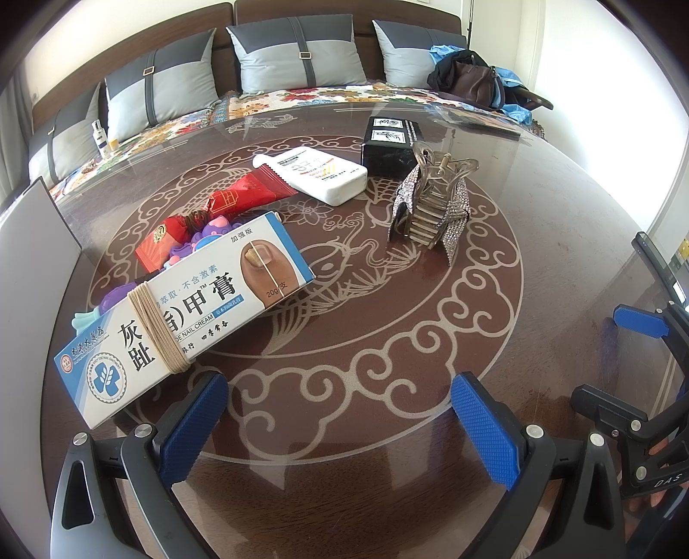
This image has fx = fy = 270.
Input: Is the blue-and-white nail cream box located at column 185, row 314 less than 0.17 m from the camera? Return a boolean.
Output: True
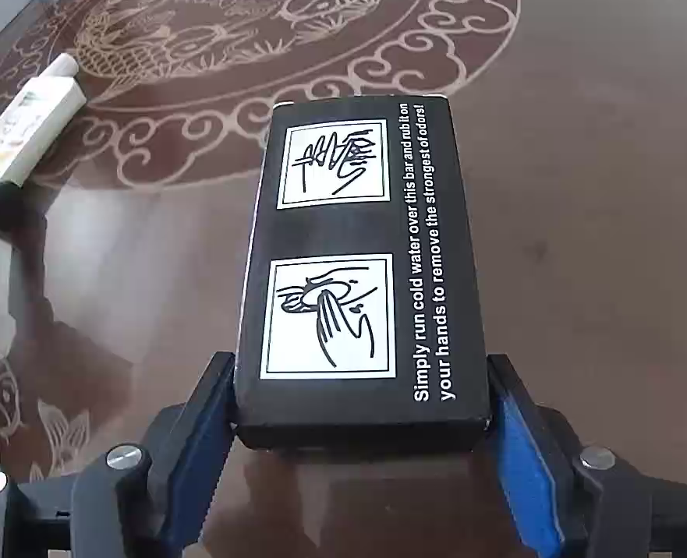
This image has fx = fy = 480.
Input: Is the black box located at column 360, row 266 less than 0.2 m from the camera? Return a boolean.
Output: True
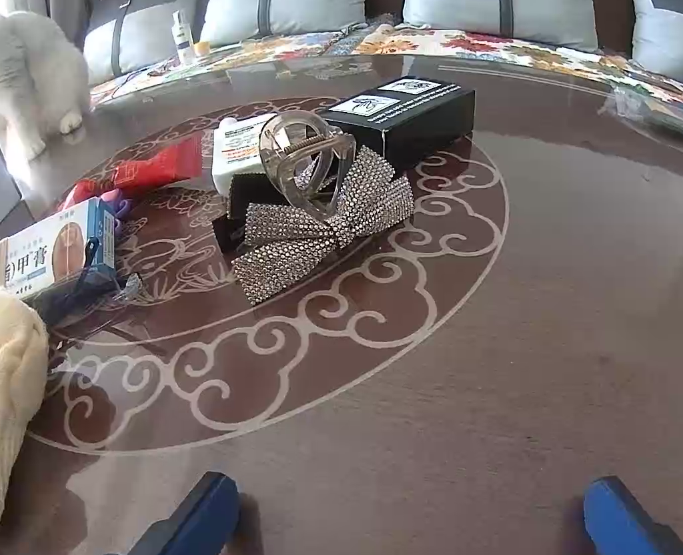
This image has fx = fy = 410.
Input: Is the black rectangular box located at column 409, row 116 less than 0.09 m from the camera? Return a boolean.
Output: False
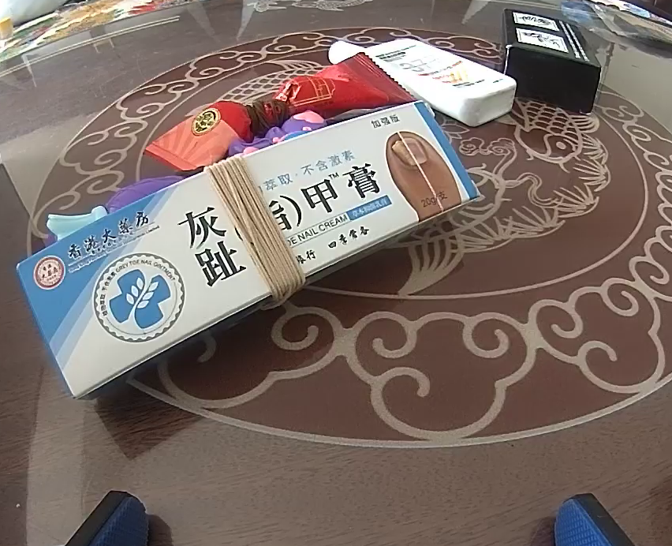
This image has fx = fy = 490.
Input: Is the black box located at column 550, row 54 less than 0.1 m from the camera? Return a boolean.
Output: False
